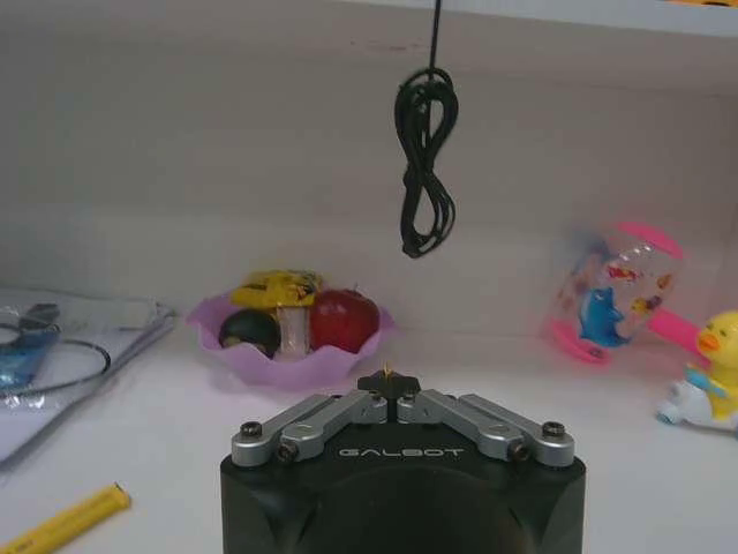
Q1. How far are the surface at 714,267 and the surface at 193,215 from each other? [metres]
A1. 0.681

Q2. Which sits further from the lens, the surface at 640,382 or the surface at 714,267?
A2. surface at 714,267

Q3. Depth to the surface at 610,424, please. [metres]
A3. 0.430

Q4. Depth estimate for the surface at 196,91, please. [metres]
A4. 0.520

Q5. How far into the scene is the surface at 193,215, counting from the camera? [metres]
A5. 0.564

Q6. I'm wondering how far the surface at 610,424 is from the surface at 640,382. [metres]
A6. 0.116

Q7. distance from the surface at 468,344 to the surface at 196,91? [metres]
A7. 0.451

